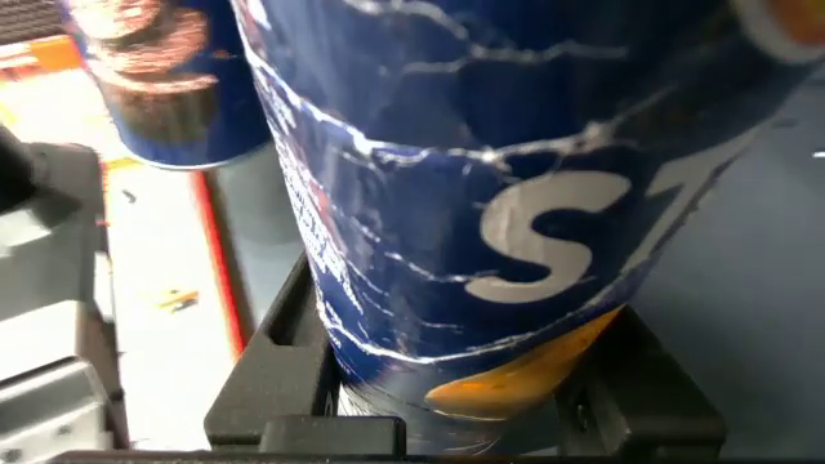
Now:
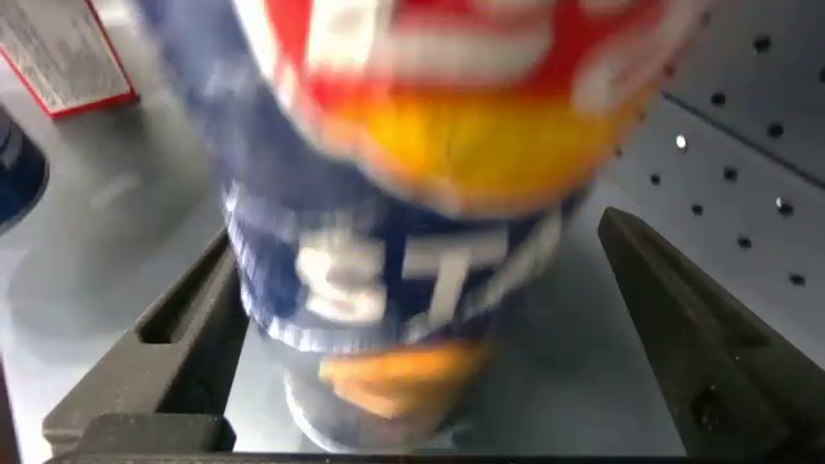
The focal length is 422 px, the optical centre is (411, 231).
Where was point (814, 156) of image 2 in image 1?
out of view
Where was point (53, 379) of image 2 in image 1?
[267, 256]
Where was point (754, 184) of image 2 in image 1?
out of view
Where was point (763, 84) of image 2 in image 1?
out of view
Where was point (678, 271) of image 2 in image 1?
on the gripper
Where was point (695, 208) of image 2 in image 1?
out of view
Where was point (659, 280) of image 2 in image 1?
on the gripper
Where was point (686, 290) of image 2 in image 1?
on the gripper
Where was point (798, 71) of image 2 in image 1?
out of view
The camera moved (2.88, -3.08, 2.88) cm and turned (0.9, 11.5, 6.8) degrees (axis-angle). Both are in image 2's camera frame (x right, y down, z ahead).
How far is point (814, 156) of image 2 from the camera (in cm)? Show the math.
Match in image 1: out of view, so can't triangulate
Depth ≈ 16.4 cm
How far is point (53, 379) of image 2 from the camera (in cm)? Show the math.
Match in image 1: (267, 256)
Lens distortion: small
Corrected for the turn = (267, 256) rotated by (-0.9, -11.5, -6.8) degrees = (169, 289)
Disparity in x = 169 - 53 = 116 px
Pixels from centre = 169 - 411 = -242 px
Depth = (focal length * move right - pixels from centre * move ahead) / disparity = (422 * 2.88 - (-242) * 2.88) / 116 = (1215.36 - (-696.96)) / 116 = 1912.32 / 116 = 16.5 cm
